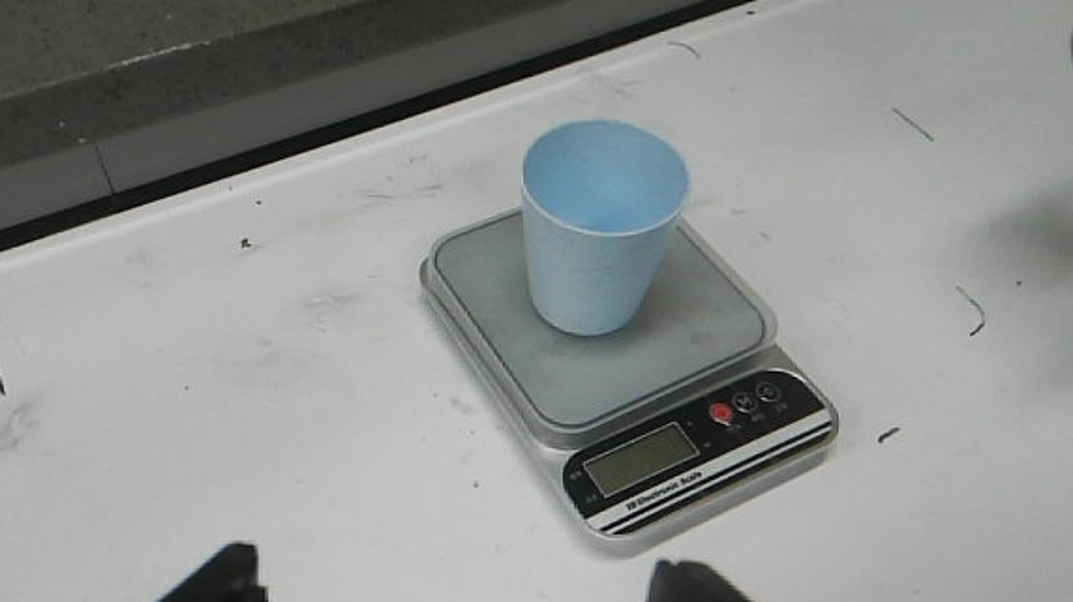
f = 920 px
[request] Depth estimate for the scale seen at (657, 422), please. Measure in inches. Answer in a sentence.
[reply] The camera sees the scale seen at (657, 422) at a depth of 17.7in.
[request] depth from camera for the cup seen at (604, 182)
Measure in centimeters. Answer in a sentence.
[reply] The camera sees the cup seen at (604, 182) at a depth of 44.8cm.
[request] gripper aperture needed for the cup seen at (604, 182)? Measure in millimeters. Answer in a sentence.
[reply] To grasp the cup seen at (604, 182), the gripper must open about 65mm.
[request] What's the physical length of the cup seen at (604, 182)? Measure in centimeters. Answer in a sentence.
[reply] The longest visible dimension of the cup seen at (604, 182) is 9.9cm.
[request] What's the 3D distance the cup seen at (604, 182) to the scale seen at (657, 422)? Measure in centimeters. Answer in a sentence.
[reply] Going straight from the cup seen at (604, 182) to the scale seen at (657, 422) covers 12.0cm.
